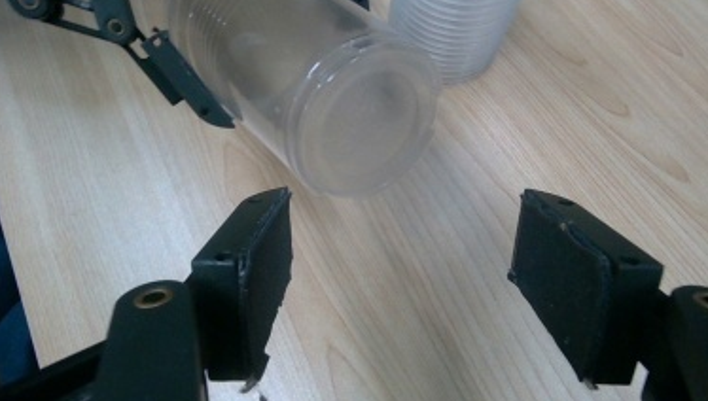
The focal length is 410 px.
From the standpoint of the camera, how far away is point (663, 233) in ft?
0.729

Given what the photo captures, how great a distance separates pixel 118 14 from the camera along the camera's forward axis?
131mm

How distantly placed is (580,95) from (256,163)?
0.203 metres

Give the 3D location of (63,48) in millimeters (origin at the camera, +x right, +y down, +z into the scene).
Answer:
(-187, -98, 266)

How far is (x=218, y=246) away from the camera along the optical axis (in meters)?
0.074

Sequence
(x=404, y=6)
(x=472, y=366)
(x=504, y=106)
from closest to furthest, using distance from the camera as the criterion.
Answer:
(x=472, y=366) → (x=404, y=6) → (x=504, y=106)

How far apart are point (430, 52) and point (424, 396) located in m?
0.181

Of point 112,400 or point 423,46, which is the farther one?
point 423,46

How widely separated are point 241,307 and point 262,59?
7.4cm

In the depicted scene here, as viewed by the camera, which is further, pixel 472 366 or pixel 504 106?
pixel 504 106

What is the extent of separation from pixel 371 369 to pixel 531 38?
229mm

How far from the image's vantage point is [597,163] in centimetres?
23.7

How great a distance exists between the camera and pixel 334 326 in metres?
0.206

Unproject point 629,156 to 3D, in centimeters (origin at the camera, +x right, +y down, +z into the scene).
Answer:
(16.3, -2.6, 23.9)

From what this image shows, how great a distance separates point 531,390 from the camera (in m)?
0.195

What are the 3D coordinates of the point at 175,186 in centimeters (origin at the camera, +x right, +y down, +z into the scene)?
(-10.0, -0.8, 23.3)

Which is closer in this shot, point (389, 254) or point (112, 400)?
point (112, 400)

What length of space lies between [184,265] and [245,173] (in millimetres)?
60

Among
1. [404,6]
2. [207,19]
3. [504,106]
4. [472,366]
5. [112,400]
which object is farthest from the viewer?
[504,106]

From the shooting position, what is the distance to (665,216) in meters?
0.226

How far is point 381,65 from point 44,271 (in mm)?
214

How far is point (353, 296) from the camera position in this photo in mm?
211

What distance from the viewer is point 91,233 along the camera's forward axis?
8.81 inches
